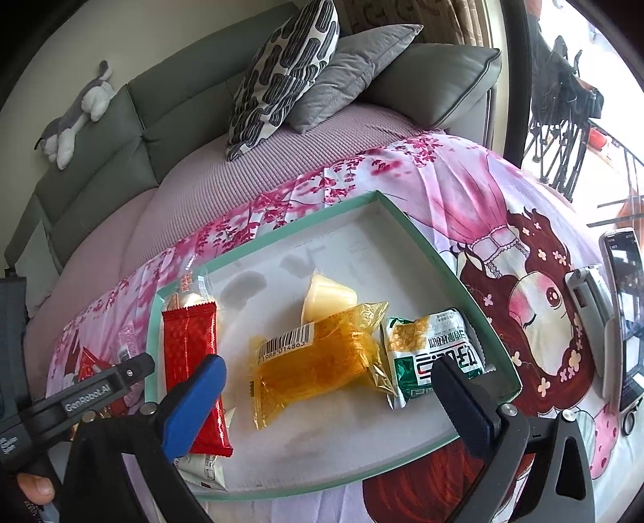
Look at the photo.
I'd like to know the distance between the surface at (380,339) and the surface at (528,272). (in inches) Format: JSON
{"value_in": 6.3}
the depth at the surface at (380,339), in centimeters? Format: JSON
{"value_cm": 15.9}
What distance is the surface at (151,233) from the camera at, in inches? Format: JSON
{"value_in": 16.5}
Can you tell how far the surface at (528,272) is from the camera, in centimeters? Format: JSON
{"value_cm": 17.5}
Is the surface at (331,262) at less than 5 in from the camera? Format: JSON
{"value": false}
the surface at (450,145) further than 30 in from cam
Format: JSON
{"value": false}
